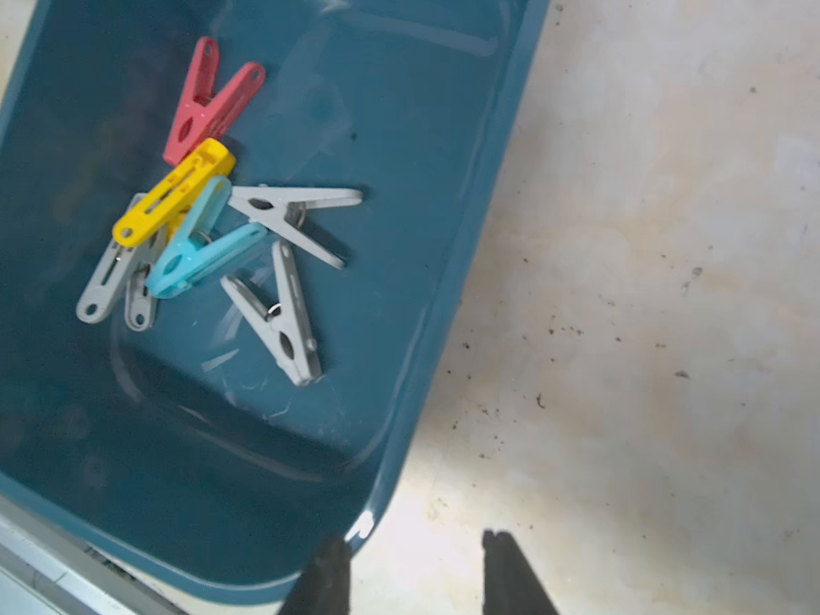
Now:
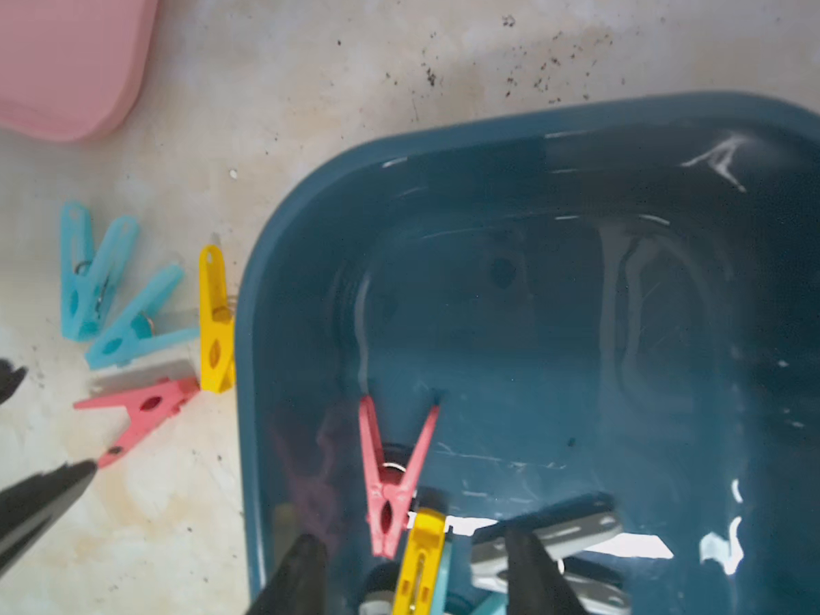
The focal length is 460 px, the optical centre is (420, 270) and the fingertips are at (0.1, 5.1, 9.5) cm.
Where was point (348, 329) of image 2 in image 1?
out of view
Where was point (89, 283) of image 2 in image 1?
out of view
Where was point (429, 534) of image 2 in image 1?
[211, 157]
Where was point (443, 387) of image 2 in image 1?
[276, 64]
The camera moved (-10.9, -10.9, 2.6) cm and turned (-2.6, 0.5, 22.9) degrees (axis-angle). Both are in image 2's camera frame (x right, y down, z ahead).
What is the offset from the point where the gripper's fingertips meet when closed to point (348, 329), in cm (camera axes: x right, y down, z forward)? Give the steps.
Same point in image 1: out of view, so can't triangulate
Depth ≈ 17.9 cm
Right of the camera ≈ -2.8 cm
Down from the camera ≈ 2.1 cm
From the fingertips = (right, down, depth) − fingertips = (-2.8, 2.1, 17.9) − (0.1, 5.1, 9.5) = (-2.9, -3.0, 8.4) cm
Between the fingers? no
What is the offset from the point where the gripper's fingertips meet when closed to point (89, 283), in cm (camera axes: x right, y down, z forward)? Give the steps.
Same point in image 1: out of view, so can't triangulate
Depth ≈ 19.8 cm
Right of the camera = (x − centre x) × depth / focal length = (89 − 420) × 19.8 / 460 = -14.2 cm
Down from the camera = (y − centre y) × depth / focal length = (283 − 270) × 19.8 / 460 = 0.6 cm
From the fingertips = (right, down, depth) − fingertips = (-14.2, 0.6, 19.8) − (0.1, 5.1, 9.5) = (-14.3, -4.5, 10.3) cm
Between the fingers? no
